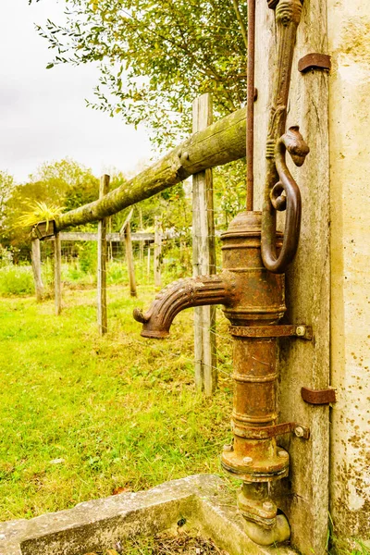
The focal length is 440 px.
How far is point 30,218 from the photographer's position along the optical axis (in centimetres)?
912

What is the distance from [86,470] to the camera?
2.44 m

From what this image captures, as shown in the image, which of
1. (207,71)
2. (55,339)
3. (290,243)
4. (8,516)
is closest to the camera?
(290,243)

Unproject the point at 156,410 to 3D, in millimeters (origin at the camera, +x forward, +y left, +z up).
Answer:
(3170, 201, -946)

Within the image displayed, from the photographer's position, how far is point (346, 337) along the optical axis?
1.21 meters

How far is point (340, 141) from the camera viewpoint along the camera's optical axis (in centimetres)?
121

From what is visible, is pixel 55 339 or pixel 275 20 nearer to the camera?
pixel 275 20

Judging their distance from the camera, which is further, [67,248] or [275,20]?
[67,248]

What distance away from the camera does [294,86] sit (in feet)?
4.16

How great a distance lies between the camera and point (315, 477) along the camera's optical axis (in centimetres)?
121

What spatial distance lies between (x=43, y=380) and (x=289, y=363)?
3274 millimetres

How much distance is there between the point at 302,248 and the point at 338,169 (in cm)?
23

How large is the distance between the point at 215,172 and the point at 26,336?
11.1 ft

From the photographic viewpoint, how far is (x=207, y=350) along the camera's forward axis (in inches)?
133

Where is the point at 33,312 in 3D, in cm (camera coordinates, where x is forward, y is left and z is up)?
(832, 283, -65)

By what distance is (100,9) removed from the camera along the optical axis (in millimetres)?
4047

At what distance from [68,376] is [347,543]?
331 cm

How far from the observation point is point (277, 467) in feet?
4.02

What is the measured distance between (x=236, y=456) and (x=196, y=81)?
448cm

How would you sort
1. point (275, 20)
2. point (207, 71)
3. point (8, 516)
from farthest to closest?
point (207, 71) → point (8, 516) → point (275, 20)

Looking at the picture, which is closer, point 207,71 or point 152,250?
point 207,71

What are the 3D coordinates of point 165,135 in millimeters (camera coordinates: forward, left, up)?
(5449, 244, 1740)

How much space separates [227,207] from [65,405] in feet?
7.01
